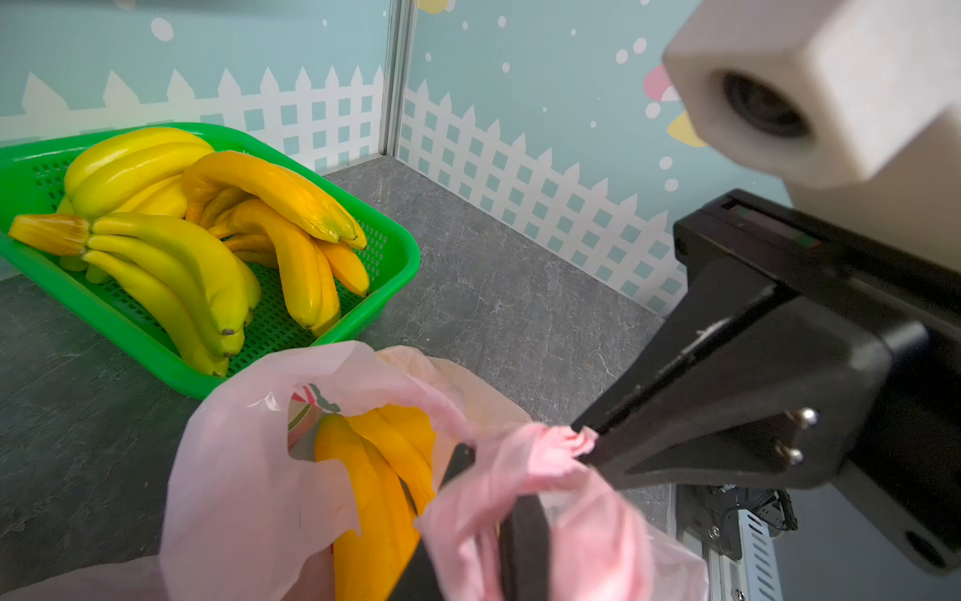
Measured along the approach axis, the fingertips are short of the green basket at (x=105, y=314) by 5.9 inches.
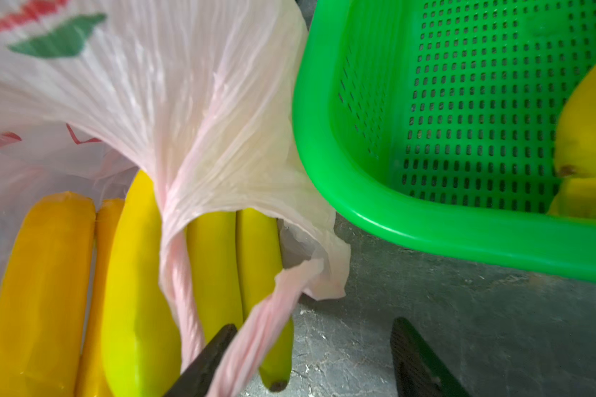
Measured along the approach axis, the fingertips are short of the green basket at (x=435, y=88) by 6.0 inches.
